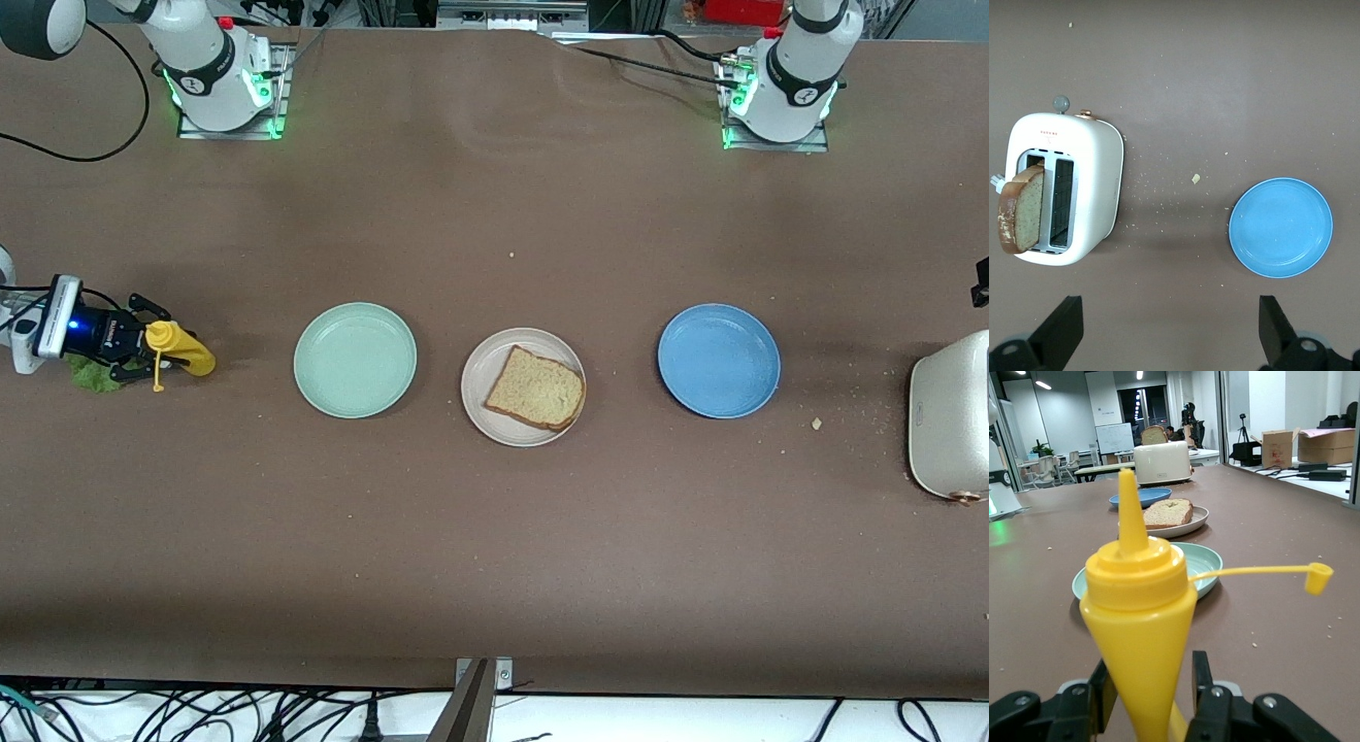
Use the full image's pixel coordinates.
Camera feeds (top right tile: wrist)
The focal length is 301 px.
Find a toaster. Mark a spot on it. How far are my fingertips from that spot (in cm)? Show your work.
Where the fingertips would meet: at (1171, 301), depth ≈ 16.4 cm
Toaster: at (1088, 186), depth ≈ 42.2 cm
Forward = object depth - fingertip depth = 42.2 - 16.4 = 25.8 cm
Right of the fingertips ≈ -13.4 cm
Down from the fingertips ≈ -6.5 cm
Total distance = √(forward² + right² + down²) = √(25.8² + (-13.4)² + (-6.5)²) = 29.8 cm
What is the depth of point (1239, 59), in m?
0.546
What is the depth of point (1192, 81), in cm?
55.3
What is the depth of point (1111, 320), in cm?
62.5
